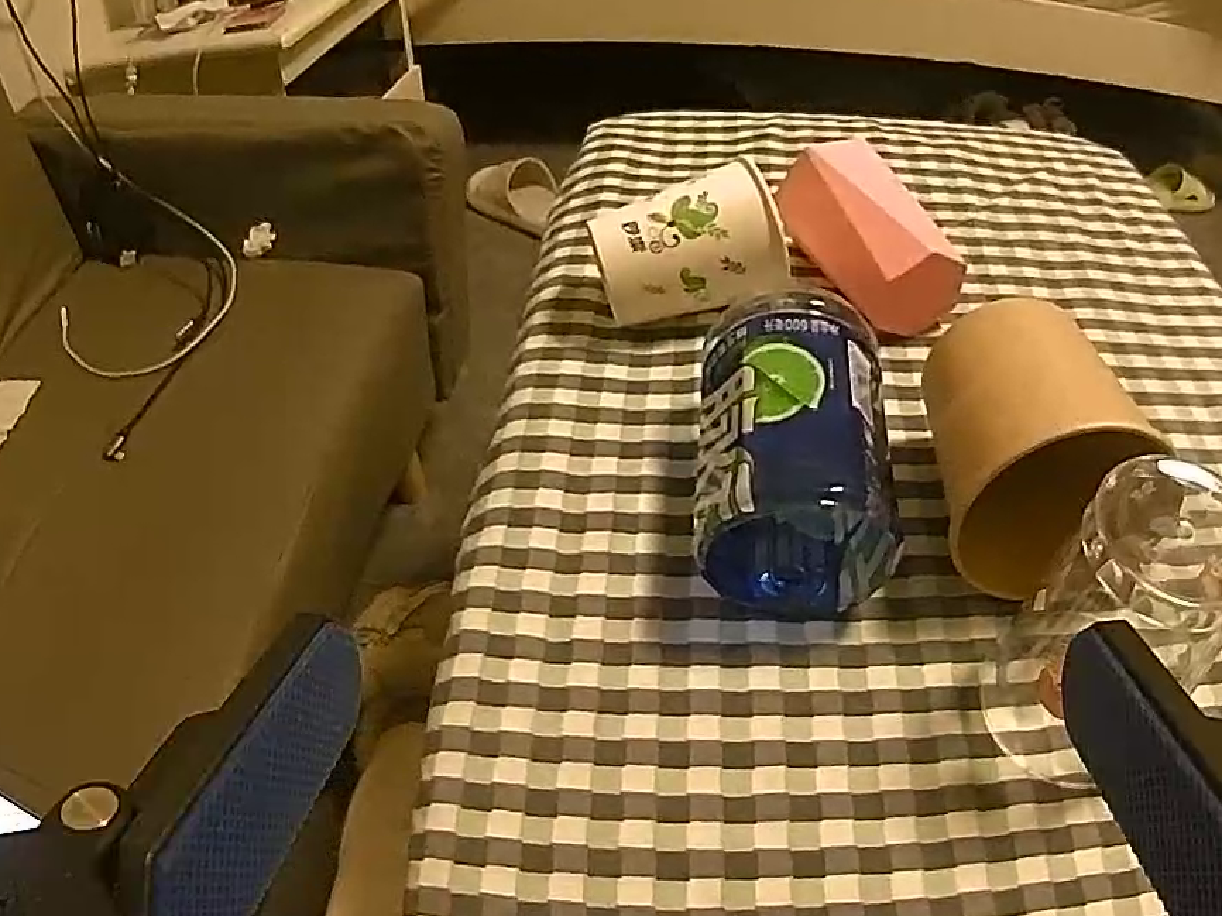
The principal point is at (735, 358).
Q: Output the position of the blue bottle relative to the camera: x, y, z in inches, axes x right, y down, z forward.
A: (1.0, 0.9, 10.5)
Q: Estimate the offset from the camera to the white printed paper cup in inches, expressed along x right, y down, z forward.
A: (-0.4, -2.1, 14.8)
